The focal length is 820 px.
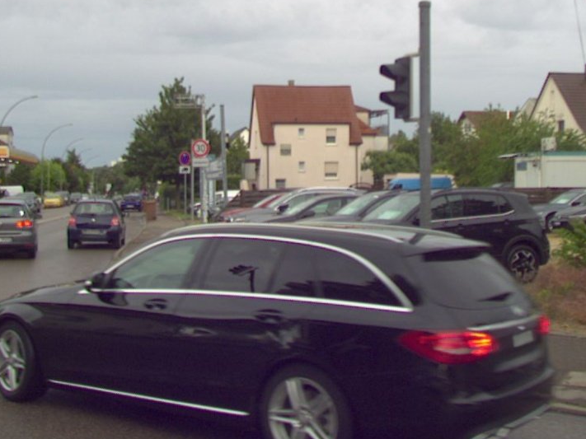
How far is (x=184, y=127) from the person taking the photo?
56.2 m

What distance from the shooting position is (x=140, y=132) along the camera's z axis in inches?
2283

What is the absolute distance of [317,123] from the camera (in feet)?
236

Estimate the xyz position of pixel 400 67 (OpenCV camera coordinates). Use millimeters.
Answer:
(1045, -1448, 8062)

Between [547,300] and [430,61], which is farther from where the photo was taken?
[430,61]

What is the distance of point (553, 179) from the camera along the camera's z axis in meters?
33.4

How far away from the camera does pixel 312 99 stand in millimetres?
73328

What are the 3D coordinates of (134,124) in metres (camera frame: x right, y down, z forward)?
(-11.51, -6.70, 59.02)

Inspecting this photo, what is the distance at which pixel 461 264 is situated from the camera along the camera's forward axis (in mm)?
4736

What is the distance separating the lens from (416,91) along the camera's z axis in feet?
26.5

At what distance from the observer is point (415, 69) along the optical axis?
8022mm

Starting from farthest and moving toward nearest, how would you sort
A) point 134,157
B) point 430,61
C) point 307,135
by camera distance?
point 307,135, point 134,157, point 430,61

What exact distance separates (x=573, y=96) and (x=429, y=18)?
5367cm

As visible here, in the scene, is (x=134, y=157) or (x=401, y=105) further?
(x=134, y=157)

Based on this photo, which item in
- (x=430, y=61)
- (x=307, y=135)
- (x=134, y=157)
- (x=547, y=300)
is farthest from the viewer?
(x=307, y=135)

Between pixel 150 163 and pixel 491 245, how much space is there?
173 ft

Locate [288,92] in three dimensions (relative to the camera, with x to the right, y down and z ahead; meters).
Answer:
(-0.47, -11.08, 73.32)

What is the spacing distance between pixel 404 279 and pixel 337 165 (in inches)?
2620

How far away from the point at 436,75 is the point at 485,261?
3904mm

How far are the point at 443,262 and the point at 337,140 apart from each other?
6672 centimetres

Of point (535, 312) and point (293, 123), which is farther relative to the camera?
point (293, 123)

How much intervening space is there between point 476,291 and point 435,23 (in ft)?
13.8

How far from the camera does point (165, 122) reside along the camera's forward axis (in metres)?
55.5
